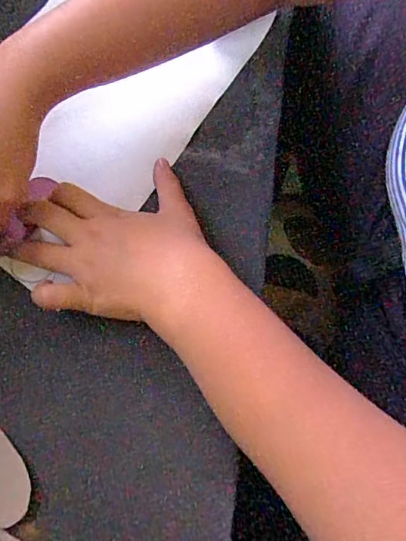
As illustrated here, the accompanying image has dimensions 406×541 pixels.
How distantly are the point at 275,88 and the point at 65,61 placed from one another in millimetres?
158

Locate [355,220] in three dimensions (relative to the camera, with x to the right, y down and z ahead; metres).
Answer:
(0.114, -0.041, 0.366)

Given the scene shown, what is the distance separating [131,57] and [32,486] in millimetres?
267

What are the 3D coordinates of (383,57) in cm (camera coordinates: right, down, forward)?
(12.3, -14.8, 31.8)

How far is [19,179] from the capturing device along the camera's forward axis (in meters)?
0.27

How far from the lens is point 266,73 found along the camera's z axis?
0.33 metres

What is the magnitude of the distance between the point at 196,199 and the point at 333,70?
0.455 feet

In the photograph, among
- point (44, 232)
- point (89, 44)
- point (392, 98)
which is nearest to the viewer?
point (89, 44)

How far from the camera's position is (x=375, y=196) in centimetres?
36.0

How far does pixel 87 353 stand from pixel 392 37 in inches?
11.46

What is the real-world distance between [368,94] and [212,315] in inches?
7.78

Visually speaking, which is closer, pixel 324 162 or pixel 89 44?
pixel 89 44

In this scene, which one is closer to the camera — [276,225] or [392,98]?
[392,98]

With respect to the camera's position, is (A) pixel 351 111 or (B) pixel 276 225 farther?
(B) pixel 276 225

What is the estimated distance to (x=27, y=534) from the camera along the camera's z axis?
263 millimetres

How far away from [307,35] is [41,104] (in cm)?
19.0

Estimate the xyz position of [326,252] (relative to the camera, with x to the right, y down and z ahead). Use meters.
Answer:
(0.093, -0.017, 0.373)

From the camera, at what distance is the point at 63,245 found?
0.967 ft

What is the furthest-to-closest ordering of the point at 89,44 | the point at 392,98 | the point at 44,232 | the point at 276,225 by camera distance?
the point at 276,225
the point at 392,98
the point at 44,232
the point at 89,44

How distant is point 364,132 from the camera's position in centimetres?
34.6

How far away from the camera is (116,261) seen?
282 millimetres

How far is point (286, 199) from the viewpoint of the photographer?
1.222 ft

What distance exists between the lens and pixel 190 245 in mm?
288
